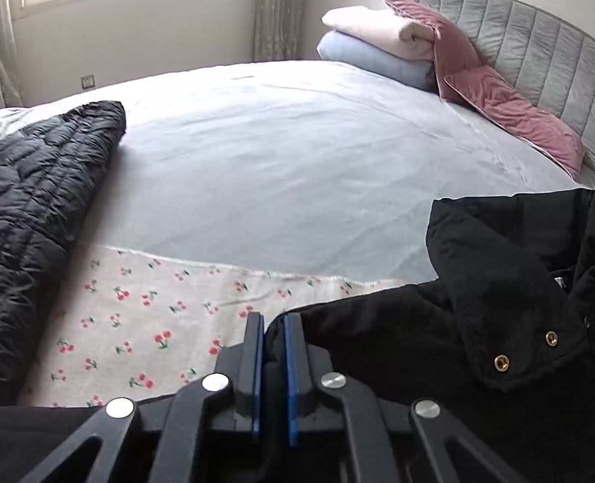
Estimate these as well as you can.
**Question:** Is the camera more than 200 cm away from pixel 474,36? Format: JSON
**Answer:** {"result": false}

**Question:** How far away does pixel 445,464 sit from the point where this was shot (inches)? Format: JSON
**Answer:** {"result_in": 2}

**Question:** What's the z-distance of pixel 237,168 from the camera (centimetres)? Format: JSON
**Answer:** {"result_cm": 42}

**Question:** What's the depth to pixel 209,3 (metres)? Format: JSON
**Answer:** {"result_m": 1.48}

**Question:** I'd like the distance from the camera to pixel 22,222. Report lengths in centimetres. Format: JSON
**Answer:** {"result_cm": 20}

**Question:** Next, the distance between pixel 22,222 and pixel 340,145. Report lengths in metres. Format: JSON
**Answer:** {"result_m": 0.49}

